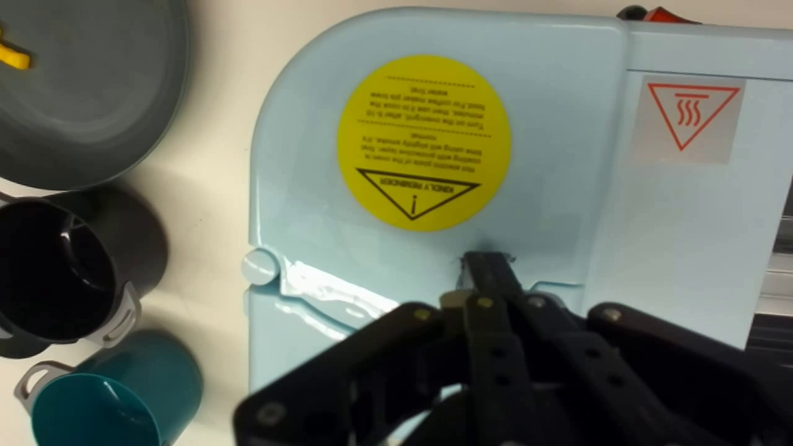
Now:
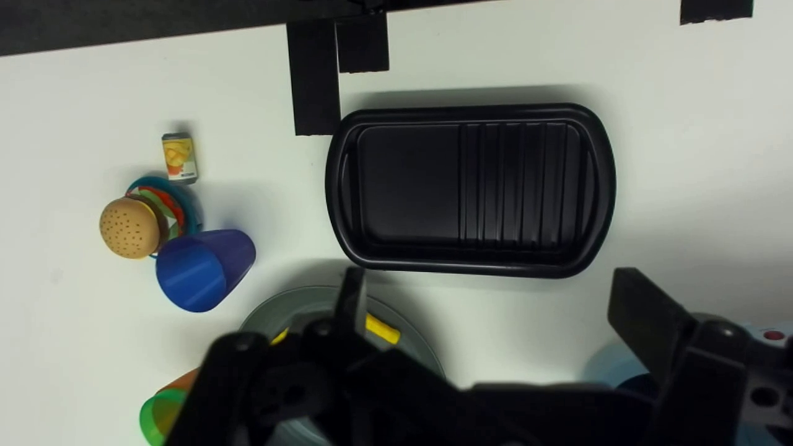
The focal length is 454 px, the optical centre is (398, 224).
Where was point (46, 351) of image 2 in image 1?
out of view
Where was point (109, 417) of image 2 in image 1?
out of view
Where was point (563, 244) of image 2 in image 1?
out of view
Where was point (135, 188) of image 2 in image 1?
out of view
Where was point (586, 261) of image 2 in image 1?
out of view
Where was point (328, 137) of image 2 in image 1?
out of view
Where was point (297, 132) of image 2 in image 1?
out of view
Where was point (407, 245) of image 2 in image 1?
out of view
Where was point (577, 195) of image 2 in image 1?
out of view
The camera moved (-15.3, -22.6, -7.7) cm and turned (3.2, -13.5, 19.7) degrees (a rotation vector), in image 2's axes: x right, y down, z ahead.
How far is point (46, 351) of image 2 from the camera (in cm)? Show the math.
In image 1: out of view, so can't triangulate
Depth by eye ≈ 63.3 cm
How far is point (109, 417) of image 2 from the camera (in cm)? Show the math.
In image 1: out of view, so can't triangulate
Depth by eye ≈ 63.5 cm
